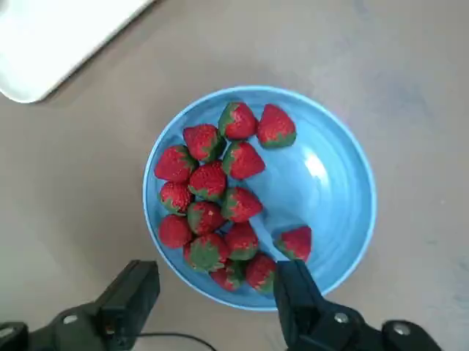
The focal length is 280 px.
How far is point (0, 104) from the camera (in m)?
0.294
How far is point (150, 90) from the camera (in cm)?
26.2
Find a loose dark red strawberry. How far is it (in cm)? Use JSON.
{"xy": [294, 242], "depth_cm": 23.7}
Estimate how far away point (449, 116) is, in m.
0.221
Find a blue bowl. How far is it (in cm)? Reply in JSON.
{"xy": [333, 191], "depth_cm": 24.4}
